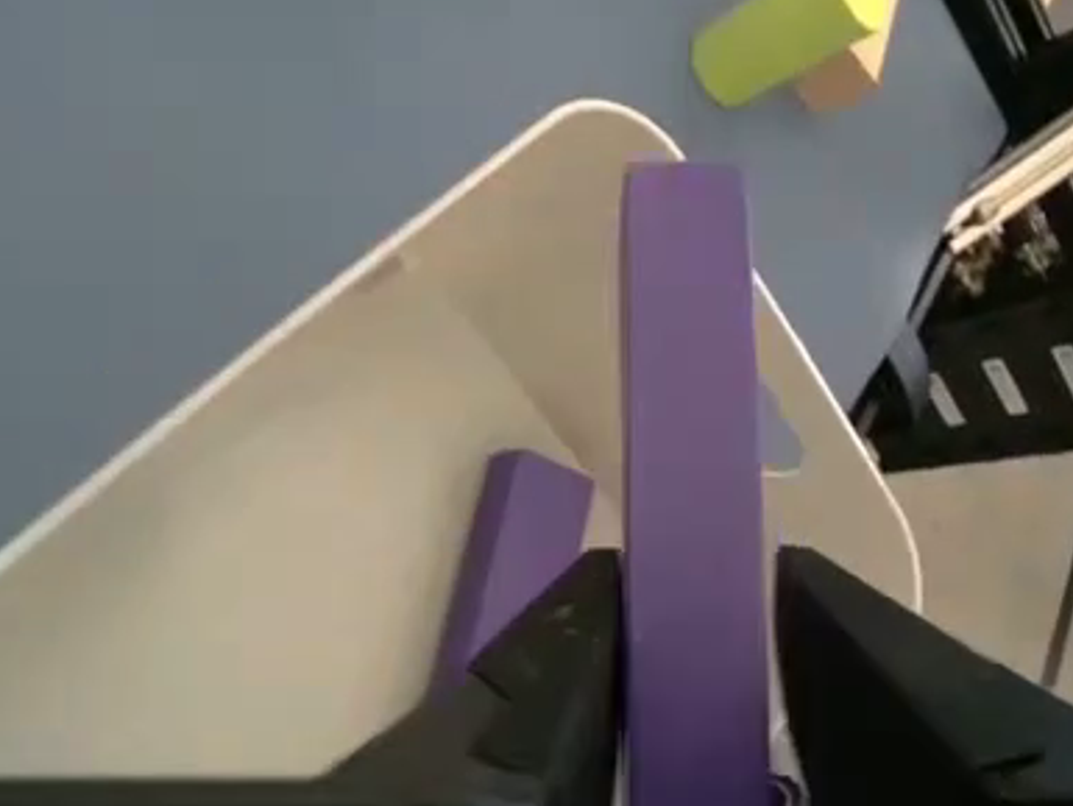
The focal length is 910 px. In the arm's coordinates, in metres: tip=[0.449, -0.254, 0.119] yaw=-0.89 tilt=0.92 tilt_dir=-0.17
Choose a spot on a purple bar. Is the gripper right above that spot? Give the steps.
Purple bar: pixel (686, 433)
Spot straight below the gripper: (288, 609)
Offset right in the picture ≈ -0.016 m (as if seen from straight overhead; perspective puts the point's pixel right of the landing spot)
Offset up in the picture ≈ 0.015 m
Picture right, in the arm's axes = (cos(yaw), sin(yaw)) = (cos(-0.89), sin(-0.89)) = (0.629, -0.777)
Picture up, in the arm's axes = (-sin(yaw), cos(yaw)) = (0.777, 0.629)
Move = offset right · picture right + offset up · picture up = -0.016 · (0.629, -0.777) + 0.015 · (0.777, 0.629) = (0.002, 0.022) m
Target = tip + move = (0.449, -0.254) + (0.002, 0.022) = (0.451, -0.232) m
Length of the move = √(0.002² + 0.022²) = 0.022 m
Lined up (within 0.02 m)? 0.022 ≥ 0.02, so no
